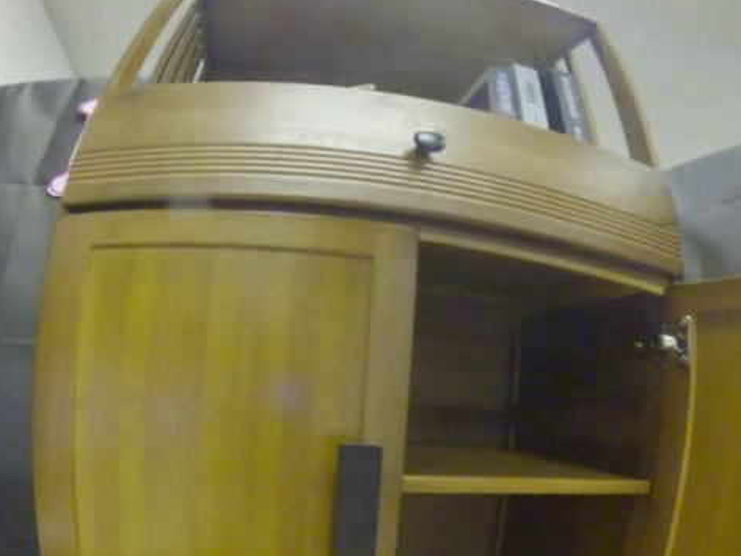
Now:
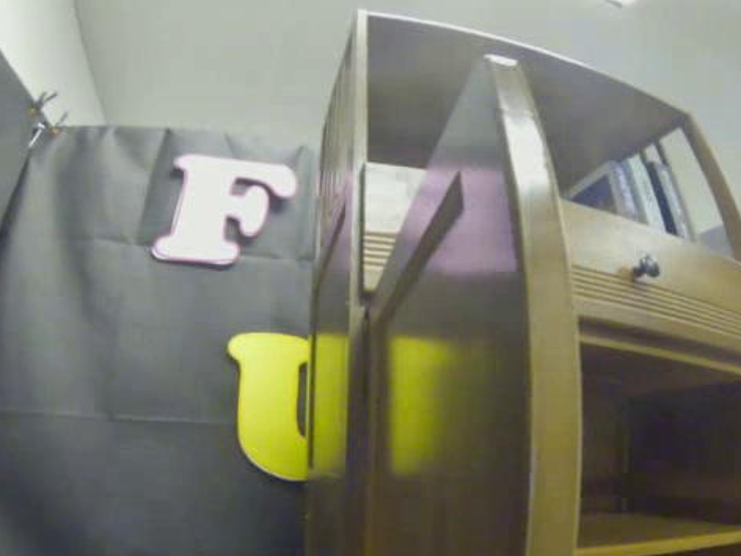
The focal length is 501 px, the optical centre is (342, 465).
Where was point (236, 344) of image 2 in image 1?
hidden
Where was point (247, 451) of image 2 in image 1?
hidden
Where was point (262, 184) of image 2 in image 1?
hidden
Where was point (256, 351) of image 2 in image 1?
hidden
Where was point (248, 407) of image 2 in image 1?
hidden
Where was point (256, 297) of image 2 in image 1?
hidden
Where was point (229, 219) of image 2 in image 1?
hidden
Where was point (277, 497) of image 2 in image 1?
hidden
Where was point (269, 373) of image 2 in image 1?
hidden
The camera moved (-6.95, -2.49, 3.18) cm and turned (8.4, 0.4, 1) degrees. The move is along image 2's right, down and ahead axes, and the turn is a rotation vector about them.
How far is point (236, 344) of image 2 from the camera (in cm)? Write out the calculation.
Same point in image 1: hidden, so can't triangulate
Depth by eye ≈ 78.8 cm
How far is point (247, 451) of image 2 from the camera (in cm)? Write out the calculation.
Same point in image 1: hidden, so can't triangulate
Depth by eye ≈ 78.2 cm
